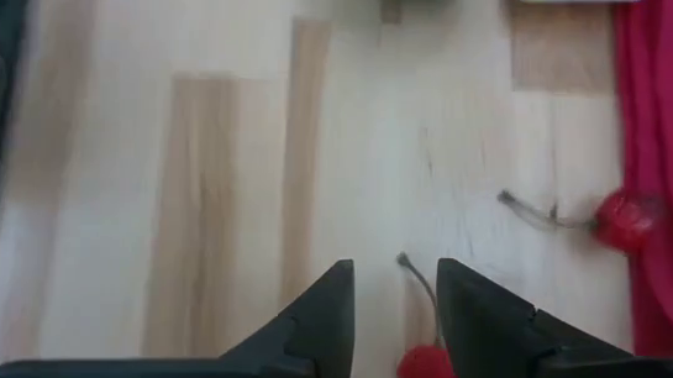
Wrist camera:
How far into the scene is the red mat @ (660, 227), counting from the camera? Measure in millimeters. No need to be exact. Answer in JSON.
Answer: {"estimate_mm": 135}
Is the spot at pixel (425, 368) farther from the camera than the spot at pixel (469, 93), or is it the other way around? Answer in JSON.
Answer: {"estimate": "spot at pixel (469, 93)"}
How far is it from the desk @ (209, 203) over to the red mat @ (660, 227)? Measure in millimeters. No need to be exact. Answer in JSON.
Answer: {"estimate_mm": 161}
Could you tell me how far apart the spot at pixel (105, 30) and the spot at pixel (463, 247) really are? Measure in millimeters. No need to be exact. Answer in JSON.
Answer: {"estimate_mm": 157}
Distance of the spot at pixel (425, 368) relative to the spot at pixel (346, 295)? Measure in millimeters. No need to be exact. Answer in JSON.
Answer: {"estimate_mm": 55}
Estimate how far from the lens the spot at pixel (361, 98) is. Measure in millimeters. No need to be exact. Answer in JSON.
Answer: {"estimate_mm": 153}
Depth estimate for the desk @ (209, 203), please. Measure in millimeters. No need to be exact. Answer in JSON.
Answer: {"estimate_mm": 143}
